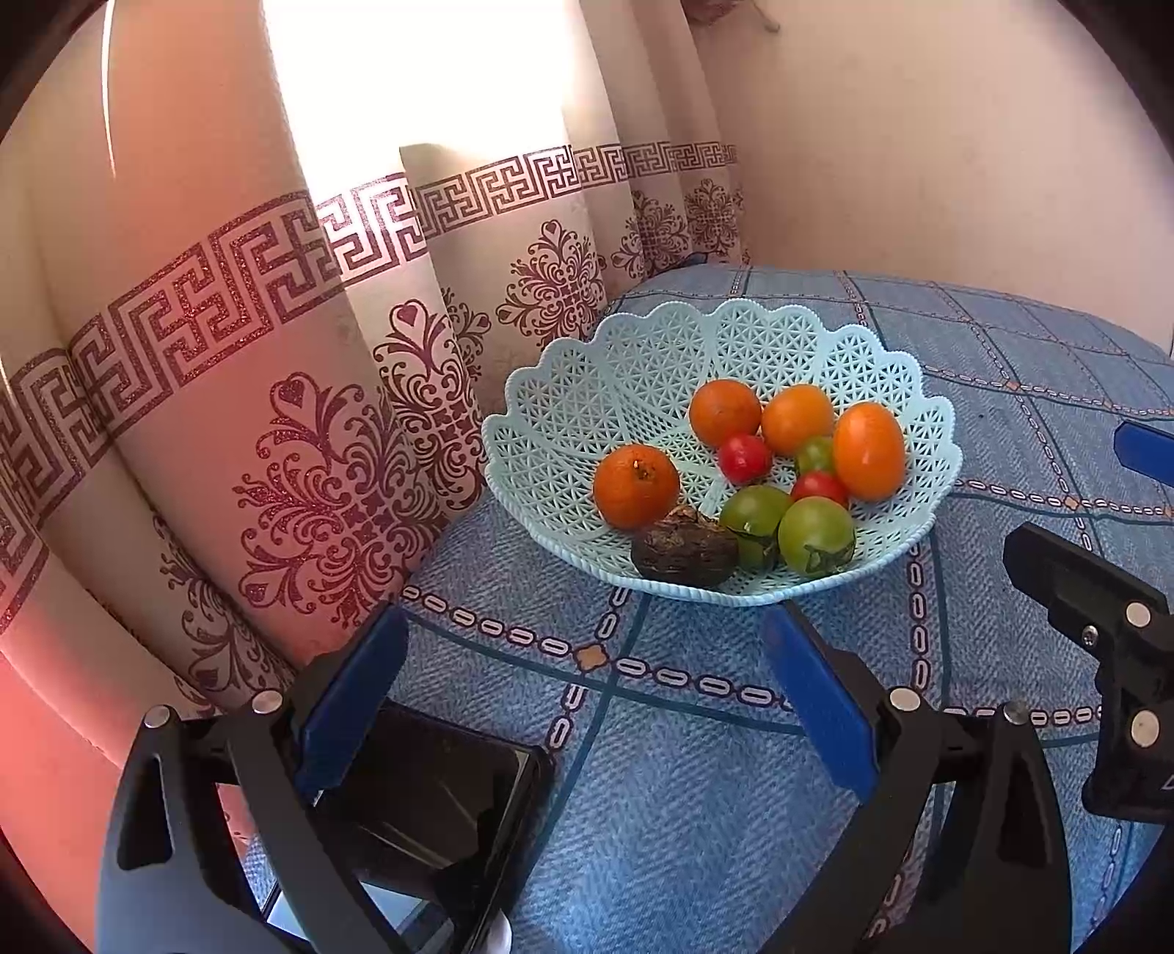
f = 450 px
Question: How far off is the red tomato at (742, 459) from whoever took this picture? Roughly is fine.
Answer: Roughly 20 cm from the viewpoint.

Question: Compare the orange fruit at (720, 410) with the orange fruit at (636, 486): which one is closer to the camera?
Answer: Going with the orange fruit at (636, 486).

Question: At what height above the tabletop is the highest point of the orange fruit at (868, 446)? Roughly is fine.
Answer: Its top is 5 cm up.

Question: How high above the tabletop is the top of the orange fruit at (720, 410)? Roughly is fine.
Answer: It reaches 3 cm.

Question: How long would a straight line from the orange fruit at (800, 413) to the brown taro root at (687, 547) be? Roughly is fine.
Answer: Looks like 11 cm.

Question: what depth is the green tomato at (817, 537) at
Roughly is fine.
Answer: Close to 13 cm.

